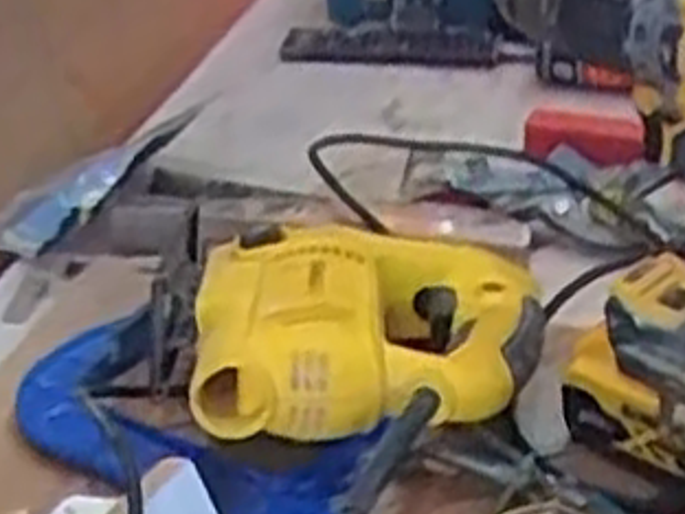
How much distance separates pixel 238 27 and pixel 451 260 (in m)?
0.58

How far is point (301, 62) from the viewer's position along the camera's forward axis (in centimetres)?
123.9

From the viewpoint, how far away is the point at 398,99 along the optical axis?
115.0cm

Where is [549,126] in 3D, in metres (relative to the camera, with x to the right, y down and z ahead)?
(0.152, -0.095, 1.047)

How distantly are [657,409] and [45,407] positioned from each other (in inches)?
12.93

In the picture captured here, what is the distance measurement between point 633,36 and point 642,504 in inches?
9.25

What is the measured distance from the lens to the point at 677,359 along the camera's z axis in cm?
67.8

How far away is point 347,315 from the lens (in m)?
0.69

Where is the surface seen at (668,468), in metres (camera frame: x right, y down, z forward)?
(0.165, 0.107, 0.715)

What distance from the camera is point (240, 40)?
51.77 inches

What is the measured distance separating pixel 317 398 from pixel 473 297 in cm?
13.5

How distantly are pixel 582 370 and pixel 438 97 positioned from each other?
465 mm

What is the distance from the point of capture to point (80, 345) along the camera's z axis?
0.82 m

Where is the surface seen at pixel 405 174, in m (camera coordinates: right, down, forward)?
(0.046, -0.061, 1.056)

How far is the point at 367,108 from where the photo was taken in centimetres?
114.4

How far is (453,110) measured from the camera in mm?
1140

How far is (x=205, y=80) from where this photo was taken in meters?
1.27

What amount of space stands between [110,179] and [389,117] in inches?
10.46
